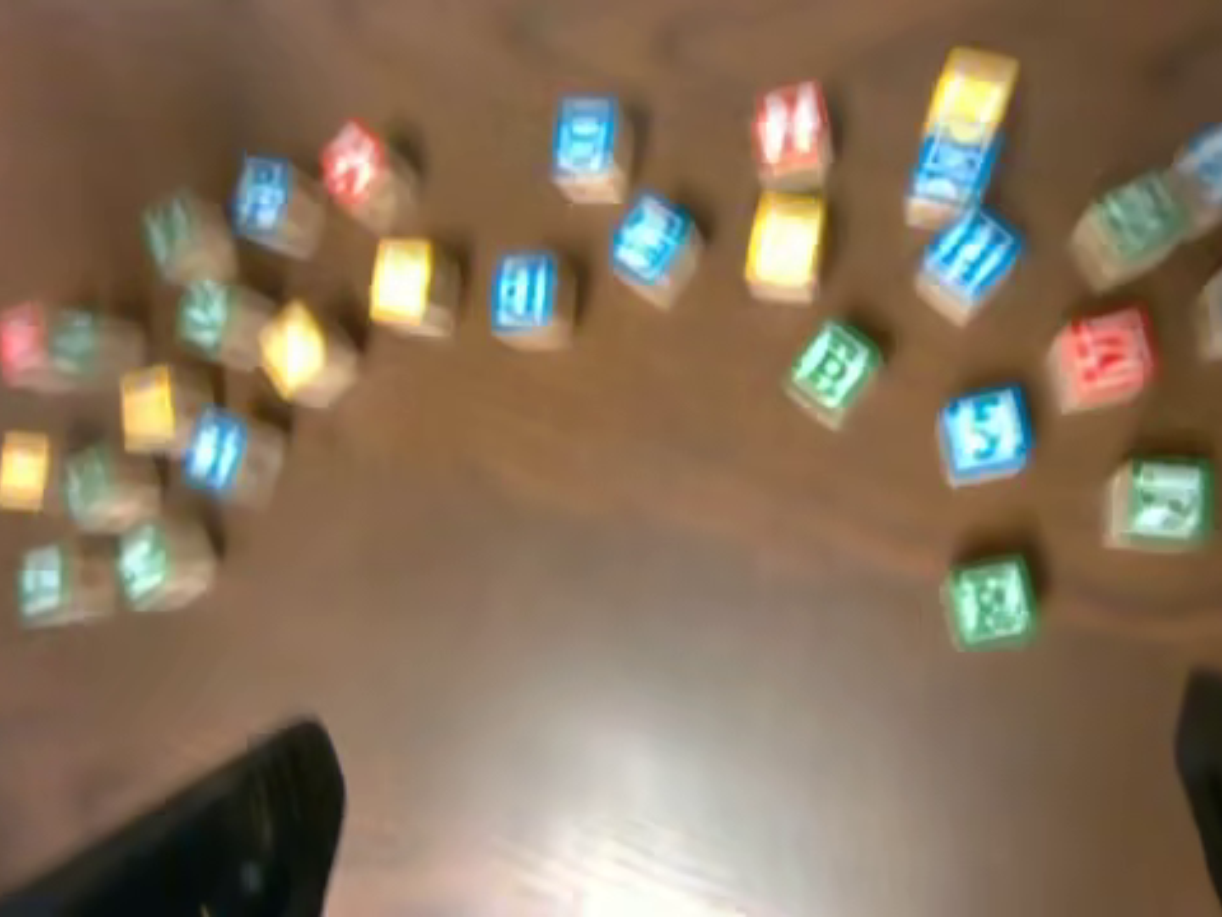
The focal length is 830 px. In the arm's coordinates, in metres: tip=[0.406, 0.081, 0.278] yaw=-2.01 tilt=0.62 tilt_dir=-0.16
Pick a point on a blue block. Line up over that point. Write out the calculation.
Blue block: pixel (981, 419)
Going straight down, the gripper lands at: (852, 638)
Offset right in the image ≈ 0.055 m
Offset up in the image ≈ 0.091 m
Image right, in the arm's axes = (cos(yaw), sin(yaw)) = (cos(-2.01), sin(-2.01)) = (-0.425, -0.905)
Image up, in the arm's axes = (-sin(yaw), cos(yaw)) = (0.905, -0.425)
Move = offset right × image right + offset up × image up = 0.055 × (-0.425, -0.905) + 0.091 × (0.905, -0.425) = (0.059, -0.088) m
New position = tip + move = (0.406, 0.081) + (0.059, -0.088) = (0.465, -0.007) m
Distance to move = √(0.059² + (-0.088)²) = 0.106 m
Lined up before the move (within 0.02 m)? 0.106 ≥ 0.02, so no
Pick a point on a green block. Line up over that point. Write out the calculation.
Green block: pixel (986, 587)
Going straight down, the gripper lands at: (852, 638)
Offset right in the image ≈ 0.056 m
Offset up in the image ≈ 0.023 m
Image right, in the arm's axes = (cos(yaw), sin(yaw)) = (cos(-2.01), sin(-2.01)) = (-0.425, -0.905)
Image up, in the arm's axes = (-sin(yaw), cos(yaw)) = (0.905, -0.425)
Move = offset right × image right + offset up × image up = 0.056 × (-0.425, -0.905) + 0.023 × (0.905, -0.425) = (-0.003, -0.060) m
New position = tip + move = (0.406, 0.081) + (-0.003, -0.060) = (0.403, 0.021) m
Distance to move = √((-0.003)² + (-0.060)²) = 0.060 m
Lined up before the move (within 0.02 m)? 0.060 ≥ 0.02, so no
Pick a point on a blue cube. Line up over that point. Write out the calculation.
Blue cube: pixel (971, 255)
Going straight down, the gripper lands at: (852, 638)
Offset right in the image ≈ 0.054 m
Offset up in the image ≈ 0.162 m
Image right, in the arm's axes = (cos(yaw), sin(yaw)) = (cos(-2.01), sin(-2.01)) = (-0.425, -0.905)
Image up, in the arm's axes = (-sin(yaw), cos(yaw)) = (0.905, -0.425)
Move = offset right × image right + offset up × image up = 0.054 × (-0.425, -0.905) + 0.162 × (0.905, -0.425) = (0.124, -0.118) m
New position = tip + move = (0.406, 0.081) + (0.124, -0.118) = (0.530, -0.037) m
Distance to move = √(0.124² + (-0.118)²) = 0.171 m
Lined up before the move (within 0.02 m)? 0.171 ≥ 0.02, so no
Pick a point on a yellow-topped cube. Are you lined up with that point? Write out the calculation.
Yellow-topped cube: pixel (790, 220)
Going straight down, the gripper lands at: (852, 638)
Offset right in the image ≈ -0.023 m
Offset up in the image ≈ 0.183 m
Image right, in the arm's axes = (cos(yaw), sin(yaw)) = (cos(-2.01), sin(-2.01)) = (-0.425, -0.905)
Image up, in the arm's axes = (-sin(yaw), cos(yaw)) = (0.905, -0.425)
Move = offset right × image right + offset up × image up = -0.023 × (-0.425, -0.905) + 0.183 × (0.905, -0.425) = (0.175, -0.057) m
New position = tip + move = (0.406, 0.081) + (0.175, -0.057) = (0.581, 0.024) m
Distance to move = √(0.175² + (-0.057)²) = 0.184 m
Lined up (within 0.02 m)? 0.184 ≥ 0.02, so no
